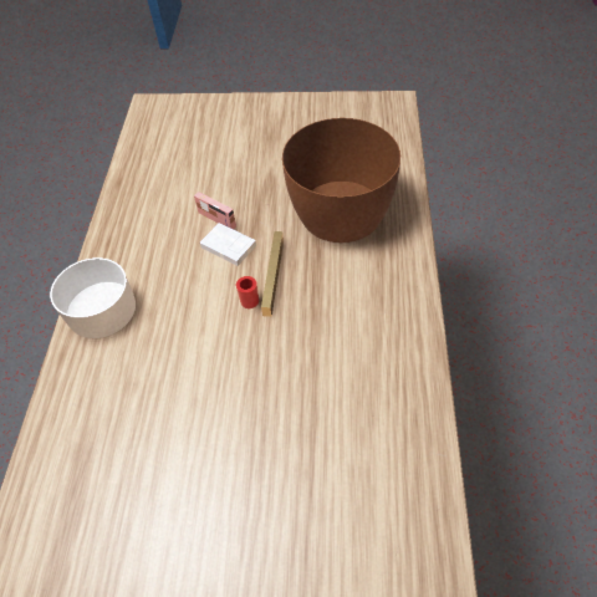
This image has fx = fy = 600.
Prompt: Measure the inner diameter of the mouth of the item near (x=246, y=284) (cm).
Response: 2.1 cm

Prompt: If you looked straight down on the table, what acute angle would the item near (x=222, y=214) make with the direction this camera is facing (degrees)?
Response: 50°

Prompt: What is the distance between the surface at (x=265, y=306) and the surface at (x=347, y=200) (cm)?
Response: 19.7 cm

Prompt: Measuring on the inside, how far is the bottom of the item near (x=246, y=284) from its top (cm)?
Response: 4.0 cm

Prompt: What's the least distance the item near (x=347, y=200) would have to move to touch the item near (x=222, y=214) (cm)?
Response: 9.5 cm

